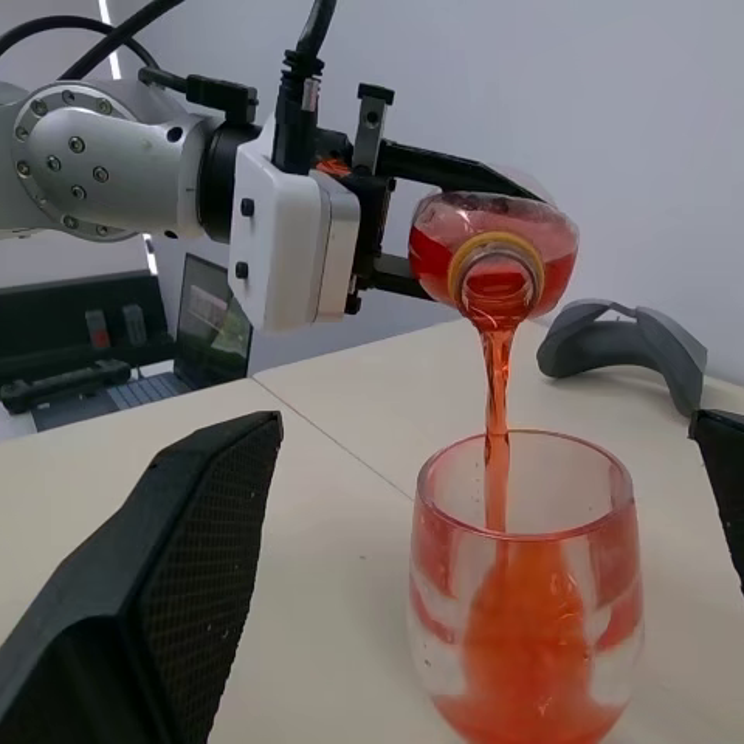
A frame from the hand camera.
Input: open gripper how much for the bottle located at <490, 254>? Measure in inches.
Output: Around 2.2 inches across.
